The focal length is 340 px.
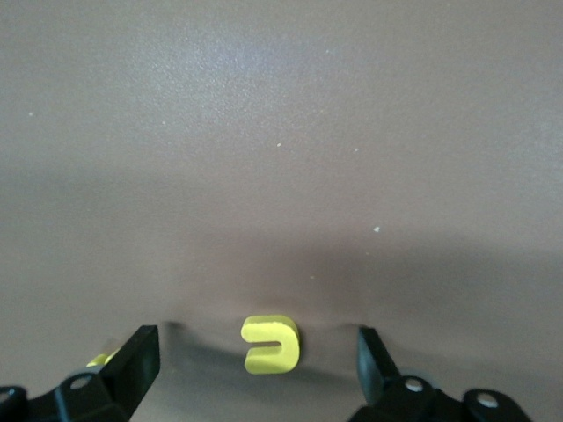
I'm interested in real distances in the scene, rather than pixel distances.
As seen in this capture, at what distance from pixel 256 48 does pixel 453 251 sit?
11.7 centimetres

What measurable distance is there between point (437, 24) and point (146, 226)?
147mm

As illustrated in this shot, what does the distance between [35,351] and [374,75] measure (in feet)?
0.667

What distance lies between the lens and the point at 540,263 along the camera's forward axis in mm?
136

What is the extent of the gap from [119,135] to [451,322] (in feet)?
0.541

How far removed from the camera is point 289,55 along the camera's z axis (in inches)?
5.47

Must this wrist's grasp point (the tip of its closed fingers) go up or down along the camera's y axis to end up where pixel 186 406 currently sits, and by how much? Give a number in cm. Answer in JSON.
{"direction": "down", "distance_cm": 3.2}

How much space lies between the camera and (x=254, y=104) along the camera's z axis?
143 millimetres

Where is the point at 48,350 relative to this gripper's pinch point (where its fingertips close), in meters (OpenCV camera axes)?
(-0.104, 0.008, 0.001)

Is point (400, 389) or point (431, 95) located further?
point (431, 95)

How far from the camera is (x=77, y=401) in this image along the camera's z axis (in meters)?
0.098

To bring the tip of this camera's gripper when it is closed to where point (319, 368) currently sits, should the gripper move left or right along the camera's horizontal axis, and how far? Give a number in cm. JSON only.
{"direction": "right", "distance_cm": 2.7}

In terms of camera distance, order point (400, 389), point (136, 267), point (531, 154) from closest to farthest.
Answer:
point (400, 389)
point (531, 154)
point (136, 267)

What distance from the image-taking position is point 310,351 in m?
0.150

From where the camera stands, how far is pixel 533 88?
13.0 centimetres

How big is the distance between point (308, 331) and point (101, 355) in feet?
0.323

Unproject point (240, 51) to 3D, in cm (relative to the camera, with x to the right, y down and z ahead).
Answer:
(-1.8, -6.7, 14.1)

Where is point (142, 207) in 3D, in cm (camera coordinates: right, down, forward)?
(-6.4, -0.2, 15.3)

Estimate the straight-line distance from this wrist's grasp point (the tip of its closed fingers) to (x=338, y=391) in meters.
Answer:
0.043

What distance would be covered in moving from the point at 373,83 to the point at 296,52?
34 millimetres

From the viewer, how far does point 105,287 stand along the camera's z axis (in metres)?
0.158

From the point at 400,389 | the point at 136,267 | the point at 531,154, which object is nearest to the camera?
the point at 400,389

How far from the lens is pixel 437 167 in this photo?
0.137 metres

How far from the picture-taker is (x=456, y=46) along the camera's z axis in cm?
13.2

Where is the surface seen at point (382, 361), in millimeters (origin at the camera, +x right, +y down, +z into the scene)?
(35, 53, 120)
